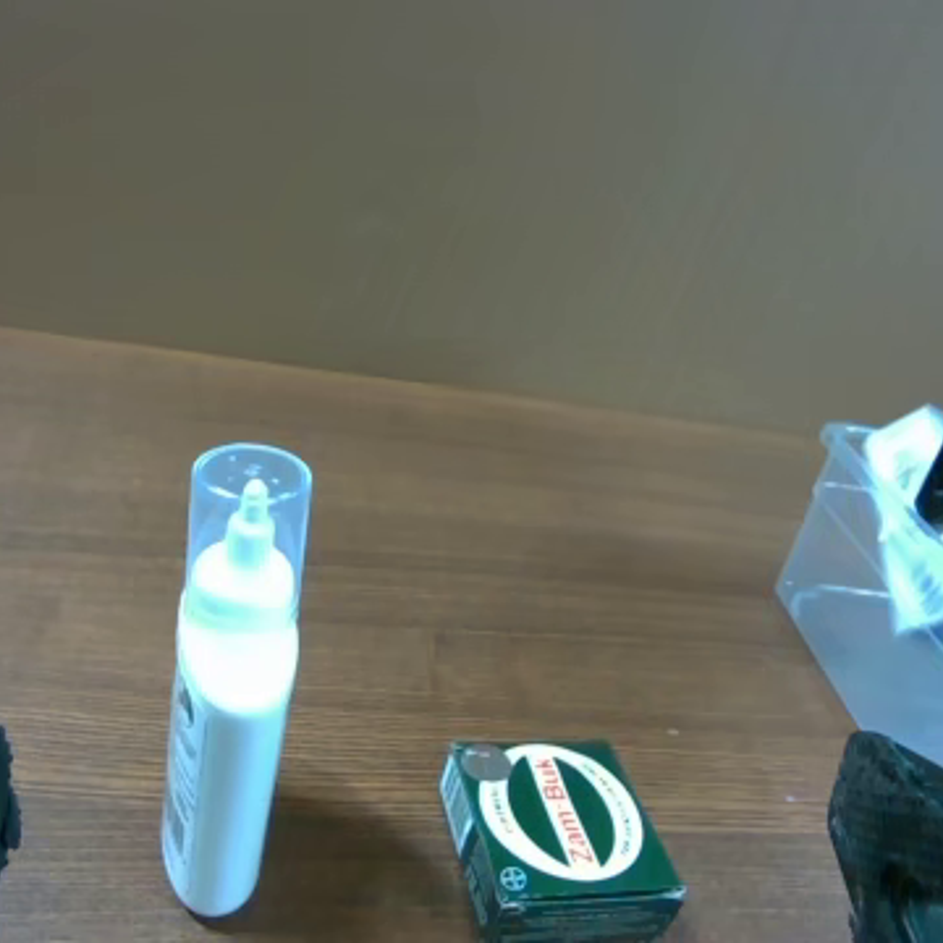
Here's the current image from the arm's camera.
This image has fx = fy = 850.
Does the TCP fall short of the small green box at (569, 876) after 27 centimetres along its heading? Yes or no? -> No
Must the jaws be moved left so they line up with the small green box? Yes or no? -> No
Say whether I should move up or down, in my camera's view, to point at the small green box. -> Down
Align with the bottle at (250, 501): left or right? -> Left
